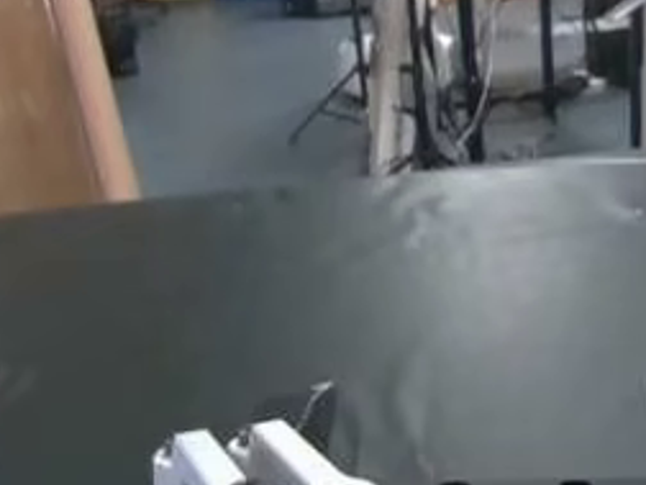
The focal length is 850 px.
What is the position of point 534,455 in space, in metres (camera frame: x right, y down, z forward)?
(0.087, 0.087, 0.340)

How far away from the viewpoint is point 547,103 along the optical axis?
3.47m

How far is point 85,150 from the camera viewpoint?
6.962 feet

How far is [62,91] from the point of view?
2051 mm

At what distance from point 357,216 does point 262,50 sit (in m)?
4.78

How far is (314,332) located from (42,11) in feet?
5.67

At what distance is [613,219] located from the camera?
1.715 feet

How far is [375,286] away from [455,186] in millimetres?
154

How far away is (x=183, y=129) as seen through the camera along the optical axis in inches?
155.77

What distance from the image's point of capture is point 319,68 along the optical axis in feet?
15.23

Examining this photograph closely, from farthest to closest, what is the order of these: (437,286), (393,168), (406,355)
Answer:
(393,168), (437,286), (406,355)

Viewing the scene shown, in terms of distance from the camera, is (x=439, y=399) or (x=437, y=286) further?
(x=437, y=286)

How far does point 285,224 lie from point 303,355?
0.561ft

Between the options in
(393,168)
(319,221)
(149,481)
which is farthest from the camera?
(393,168)

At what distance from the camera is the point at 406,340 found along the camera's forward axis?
1.430ft

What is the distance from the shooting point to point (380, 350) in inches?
17.02

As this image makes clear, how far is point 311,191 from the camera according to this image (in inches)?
25.35

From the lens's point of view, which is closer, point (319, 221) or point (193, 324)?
point (193, 324)

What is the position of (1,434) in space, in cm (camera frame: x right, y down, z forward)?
(-14.6, 8.8, 42.1)

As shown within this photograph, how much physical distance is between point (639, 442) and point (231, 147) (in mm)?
3364

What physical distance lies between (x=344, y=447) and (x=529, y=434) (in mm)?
79

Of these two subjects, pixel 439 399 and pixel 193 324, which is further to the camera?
pixel 193 324

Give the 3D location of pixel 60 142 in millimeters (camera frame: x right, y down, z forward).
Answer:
(-606, -238, 2092)
